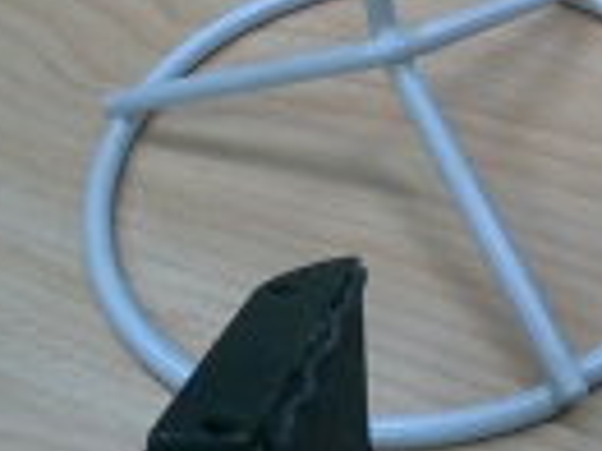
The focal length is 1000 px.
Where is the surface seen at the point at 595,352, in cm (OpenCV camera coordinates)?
(5.1, 2.2, 16.9)

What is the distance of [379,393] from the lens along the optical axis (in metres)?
0.179

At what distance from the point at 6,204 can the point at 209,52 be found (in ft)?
0.190

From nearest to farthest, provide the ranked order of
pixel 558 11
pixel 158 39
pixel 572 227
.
pixel 572 227, pixel 558 11, pixel 158 39

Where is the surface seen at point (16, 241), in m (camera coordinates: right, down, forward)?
(-0.056, 0.004, 0.222)

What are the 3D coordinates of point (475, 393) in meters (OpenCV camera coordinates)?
(0.031, 0.030, 0.175)

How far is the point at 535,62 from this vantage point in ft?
0.752

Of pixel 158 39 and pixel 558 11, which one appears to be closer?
pixel 558 11

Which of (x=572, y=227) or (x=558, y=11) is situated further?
(x=558, y=11)

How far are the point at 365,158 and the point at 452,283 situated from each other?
4.0 centimetres

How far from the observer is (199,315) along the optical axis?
200 millimetres

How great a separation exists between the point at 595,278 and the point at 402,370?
4.1 cm

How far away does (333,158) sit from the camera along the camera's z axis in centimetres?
22.1

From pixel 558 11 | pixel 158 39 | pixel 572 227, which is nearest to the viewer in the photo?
pixel 572 227

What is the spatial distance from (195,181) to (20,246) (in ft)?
0.120

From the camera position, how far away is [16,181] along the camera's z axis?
235mm

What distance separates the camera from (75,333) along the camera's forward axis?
20.3 centimetres

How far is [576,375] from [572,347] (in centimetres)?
1.3

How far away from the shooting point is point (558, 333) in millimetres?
168

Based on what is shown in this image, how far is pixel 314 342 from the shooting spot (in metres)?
0.086

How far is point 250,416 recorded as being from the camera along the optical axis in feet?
0.240

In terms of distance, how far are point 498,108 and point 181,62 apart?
0.075 meters
